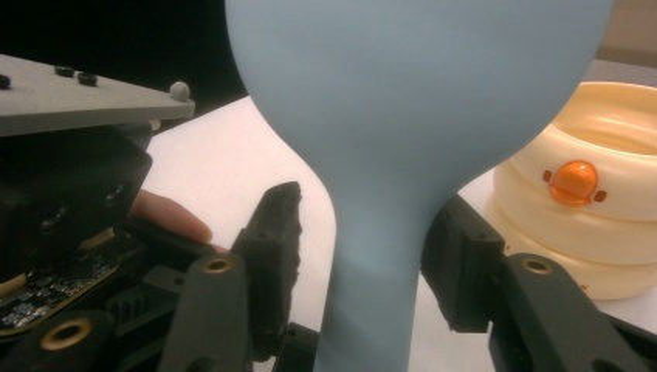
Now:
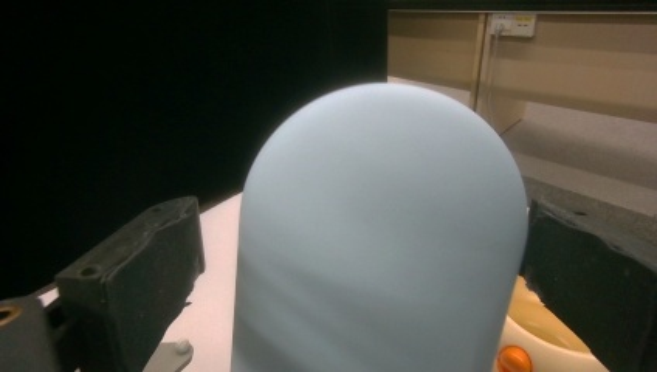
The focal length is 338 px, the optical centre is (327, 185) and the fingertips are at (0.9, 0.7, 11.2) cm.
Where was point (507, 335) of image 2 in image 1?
[567, 151]
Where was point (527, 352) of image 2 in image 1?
[593, 165]
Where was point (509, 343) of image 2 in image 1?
[570, 159]
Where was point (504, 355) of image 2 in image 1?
[563, 172]
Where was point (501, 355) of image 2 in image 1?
[559, 172]
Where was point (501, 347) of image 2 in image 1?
[561, 164]
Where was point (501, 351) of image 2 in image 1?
[561, 167]
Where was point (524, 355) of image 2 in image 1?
[589, 169]
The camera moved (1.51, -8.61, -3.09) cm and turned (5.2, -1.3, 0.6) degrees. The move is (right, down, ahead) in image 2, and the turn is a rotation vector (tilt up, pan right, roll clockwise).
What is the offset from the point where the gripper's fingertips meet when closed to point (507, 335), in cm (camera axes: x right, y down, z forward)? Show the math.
Same point in image 1: (567, 151)
Lens distortion: small
Without the rotation = (567, 151) rotated by (-5.2, 1.3, -0.6) degrees = (577, 179)
Shift in y = 179 − 335 = -156 px
Pixels from centre = 179 − 185 = -6 px
Depth = (focal length × move down − pixels from centre × move ahead) / shift = (338 × (-8.61) − (-6) × (-3.09)) / (-156) = (-2910.18 − 18.54) / (-156) = -2928.72 / (-156) = 18.8 cm
Right of the camera = (x − centre x) × depth / focal length = (507 − 327) × 18.8 / 338 = 10.0 cm
Down from the camera = (y − centre y) × depth / focal length = (335 − 185) × 18.8 / 338 = 8.3 cm
From the fingertips = (right, down, depth) − fingertips = (10.0, 8.3, 18.8) − (0.9, 0.7, 11.2) = (9.1, 7.6, 7.6) cm
Between the fingers? no
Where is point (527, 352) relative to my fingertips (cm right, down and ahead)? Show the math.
Same point in image 1: (593, 165)
Lens distortion: small
Without the rotation = (593, 165) rotated by (-5.2, 1.3, -0.6) degrees = (605, 193)
Shift in y = 193 − 352 = -159 px
Pixels from centre = 193 − 185 = 8 px
Depth = (focal length × move down − pixels from centre × move ahead) / shift = (338 × (-8.61) − 8 × (-3.09)) / (-159) = (-2910.18 − (-24.72)) / (-159) = -2885.46 / (-159) = 18.1 cm
Right of the camera ≈ 10.8 cm
Down from the camera ≈ 9.1 cm
From the fingertips = (right, down, depth) − fingertips = (10.8, 9.1, 18.1) − (0.9, 0.7, 11.2) = (9.9, 8.4, 6.9) cm
Between the fingers? no
